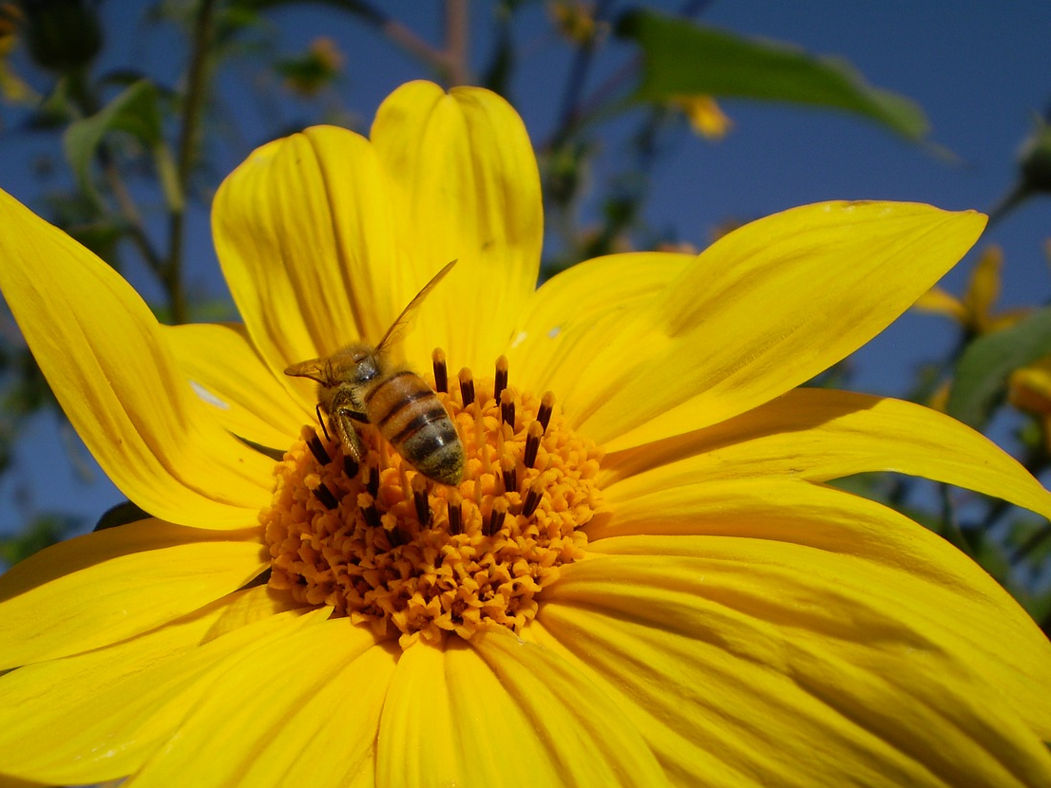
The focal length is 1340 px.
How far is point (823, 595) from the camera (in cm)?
7.7
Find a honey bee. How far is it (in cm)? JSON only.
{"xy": [389, 402], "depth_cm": 10.0}
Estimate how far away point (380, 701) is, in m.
0.084
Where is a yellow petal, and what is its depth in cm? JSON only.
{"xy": [772, 312], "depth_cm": 9.2}
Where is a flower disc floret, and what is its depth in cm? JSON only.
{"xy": [437, 526], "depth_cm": 9.4}
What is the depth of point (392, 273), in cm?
10.7
